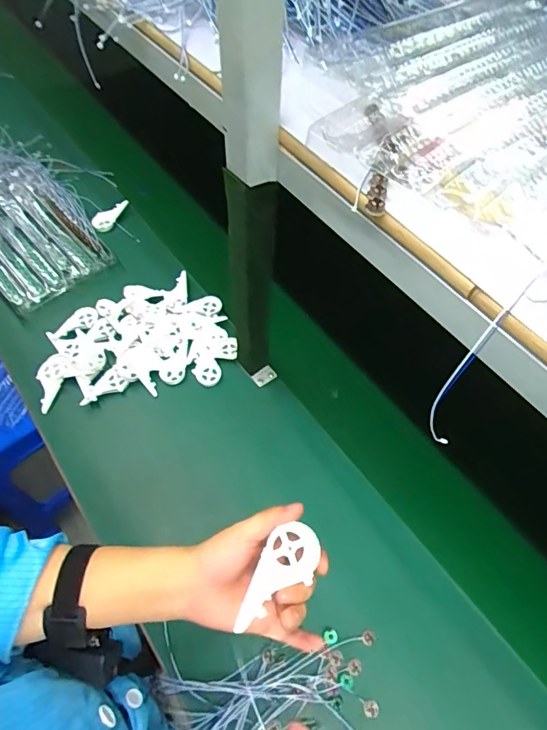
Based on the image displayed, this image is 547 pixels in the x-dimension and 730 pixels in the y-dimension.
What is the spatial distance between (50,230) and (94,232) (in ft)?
0.290

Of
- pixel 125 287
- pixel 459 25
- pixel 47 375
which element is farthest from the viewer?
pixel 125 287

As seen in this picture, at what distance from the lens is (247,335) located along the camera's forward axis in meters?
0.758

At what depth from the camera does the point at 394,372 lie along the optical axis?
0.911 meters

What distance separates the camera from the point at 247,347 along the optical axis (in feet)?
2.544

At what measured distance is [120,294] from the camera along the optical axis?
0.855m

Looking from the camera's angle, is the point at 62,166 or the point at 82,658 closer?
the point at 82,658

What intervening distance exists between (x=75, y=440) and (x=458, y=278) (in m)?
0.639

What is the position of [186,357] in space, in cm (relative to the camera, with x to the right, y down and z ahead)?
(-15.8, -1.4, 81.0)

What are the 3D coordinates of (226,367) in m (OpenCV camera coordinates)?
(-0.086, 0.004, 0.813)

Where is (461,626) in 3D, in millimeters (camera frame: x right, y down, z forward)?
(250, 347, 589)

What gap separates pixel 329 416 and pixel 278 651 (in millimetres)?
394

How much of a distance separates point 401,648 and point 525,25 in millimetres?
768

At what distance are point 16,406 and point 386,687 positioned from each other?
93.4cm

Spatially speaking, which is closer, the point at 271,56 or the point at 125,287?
the point at 271,56

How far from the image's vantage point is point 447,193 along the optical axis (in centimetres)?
36.4

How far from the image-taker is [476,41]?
0.464 metres

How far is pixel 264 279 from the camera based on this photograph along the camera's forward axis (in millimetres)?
660

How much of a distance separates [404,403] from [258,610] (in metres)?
0.669

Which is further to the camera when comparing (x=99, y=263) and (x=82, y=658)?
(x=99, y=263)

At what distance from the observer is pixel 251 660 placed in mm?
583

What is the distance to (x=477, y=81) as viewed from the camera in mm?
418

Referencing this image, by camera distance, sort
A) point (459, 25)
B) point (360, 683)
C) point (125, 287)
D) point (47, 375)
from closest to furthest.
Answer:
point (459, 25), point (360, 683), point (47, 375), point (125, 287)
